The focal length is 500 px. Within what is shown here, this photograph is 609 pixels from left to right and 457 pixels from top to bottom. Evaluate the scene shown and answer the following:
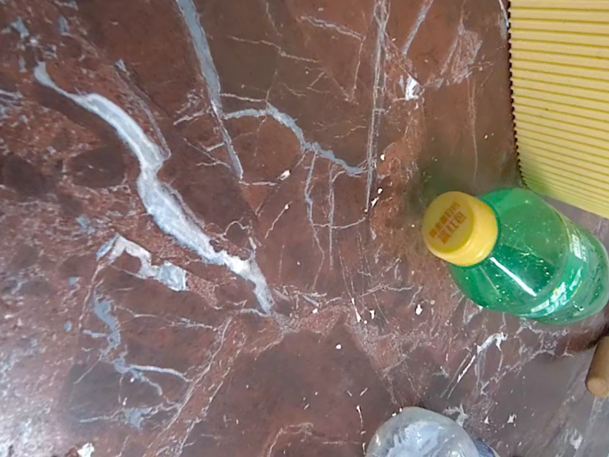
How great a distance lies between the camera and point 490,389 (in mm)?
401

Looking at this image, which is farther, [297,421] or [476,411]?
[476,411]

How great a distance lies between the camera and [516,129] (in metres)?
0.301

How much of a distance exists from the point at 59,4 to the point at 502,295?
8.86 inches

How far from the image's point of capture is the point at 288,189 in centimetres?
20.4

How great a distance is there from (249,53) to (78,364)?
0.115 m

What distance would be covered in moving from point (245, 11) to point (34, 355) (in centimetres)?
12.6

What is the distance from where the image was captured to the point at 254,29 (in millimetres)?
171

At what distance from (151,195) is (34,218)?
0.036 meters

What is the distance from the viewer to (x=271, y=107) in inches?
7.35

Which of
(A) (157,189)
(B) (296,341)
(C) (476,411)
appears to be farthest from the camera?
(C) (476,411)

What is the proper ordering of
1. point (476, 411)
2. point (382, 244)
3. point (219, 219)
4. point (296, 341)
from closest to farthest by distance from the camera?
1. point (219, 219)
2. point (296, 341)
3. point (382, 244)
4. point (476, 411)

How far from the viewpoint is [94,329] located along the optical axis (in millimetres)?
166

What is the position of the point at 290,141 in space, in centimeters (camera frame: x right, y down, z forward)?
(-0.6, -3.3, 19.7)

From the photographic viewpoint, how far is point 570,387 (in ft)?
1.775

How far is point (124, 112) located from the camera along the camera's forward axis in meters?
0.150

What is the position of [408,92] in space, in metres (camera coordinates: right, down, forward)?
(0.048, -0.060, 0.235)

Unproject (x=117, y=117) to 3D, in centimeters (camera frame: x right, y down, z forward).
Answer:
(-5.8, -3.2, 15.0)

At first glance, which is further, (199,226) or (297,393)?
(297,393)

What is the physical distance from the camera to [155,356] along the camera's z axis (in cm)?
18.6

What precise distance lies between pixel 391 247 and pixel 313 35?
0.115 meters

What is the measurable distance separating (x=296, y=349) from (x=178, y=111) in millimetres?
122

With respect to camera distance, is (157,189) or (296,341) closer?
(157,189)
